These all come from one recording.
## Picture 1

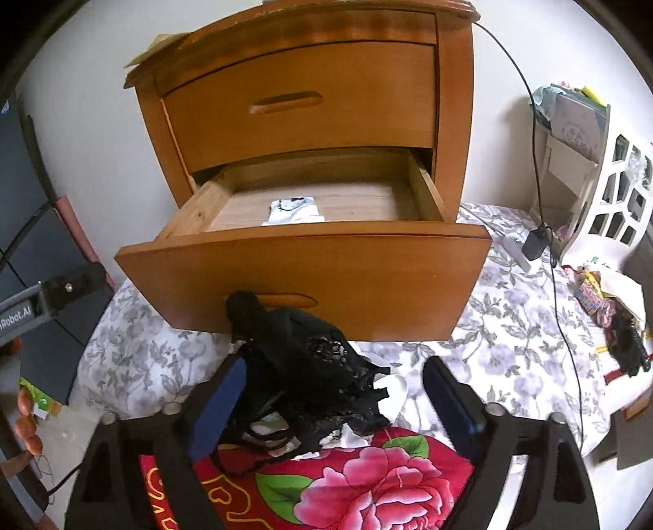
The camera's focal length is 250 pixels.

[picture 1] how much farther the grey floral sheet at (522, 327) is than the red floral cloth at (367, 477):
22 centimeters
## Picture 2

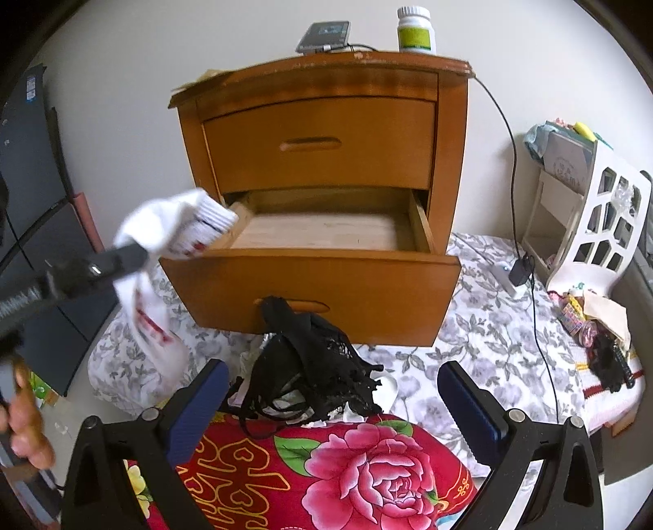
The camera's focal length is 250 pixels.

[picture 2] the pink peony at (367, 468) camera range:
18 centimeters
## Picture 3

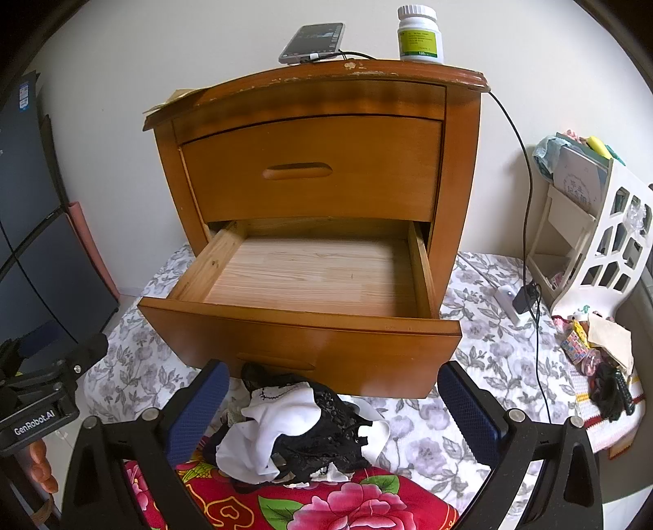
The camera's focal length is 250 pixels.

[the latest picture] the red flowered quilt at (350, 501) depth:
19 centimeters
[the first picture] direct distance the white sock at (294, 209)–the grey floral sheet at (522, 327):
46 centimeters
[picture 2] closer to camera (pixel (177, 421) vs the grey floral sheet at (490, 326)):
Pixel (177, 421)
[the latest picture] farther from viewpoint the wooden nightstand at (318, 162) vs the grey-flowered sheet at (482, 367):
The grey-flowered sheet
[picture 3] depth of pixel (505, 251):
70 centimeters
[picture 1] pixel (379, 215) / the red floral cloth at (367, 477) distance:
32 centimeters
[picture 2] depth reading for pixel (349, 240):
45 centimeters
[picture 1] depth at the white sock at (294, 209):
36 centimeters
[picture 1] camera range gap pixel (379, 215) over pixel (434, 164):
6 centimeters
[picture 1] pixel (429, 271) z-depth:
19 centimeters
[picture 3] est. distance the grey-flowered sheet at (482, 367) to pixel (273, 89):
60 centimeters
